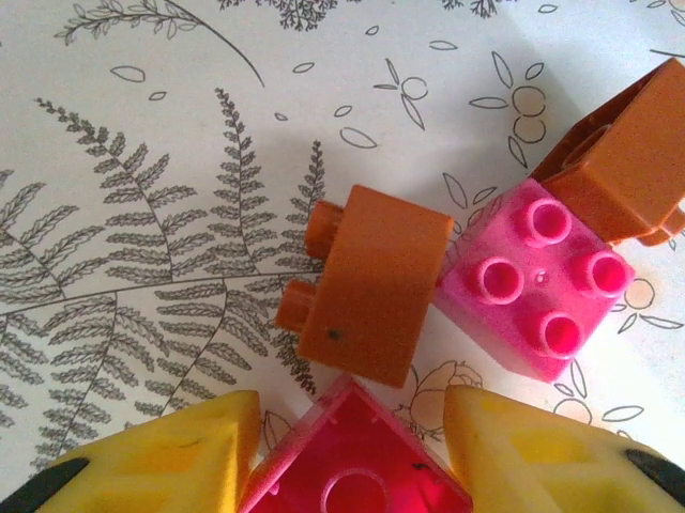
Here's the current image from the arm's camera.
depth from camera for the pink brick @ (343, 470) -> 7.5 cm
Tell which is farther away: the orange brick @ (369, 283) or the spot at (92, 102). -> the spot at (92, 102)
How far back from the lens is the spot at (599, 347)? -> 10.5 cm
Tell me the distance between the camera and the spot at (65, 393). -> 9.4 cm
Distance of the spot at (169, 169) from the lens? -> 10.2 cm
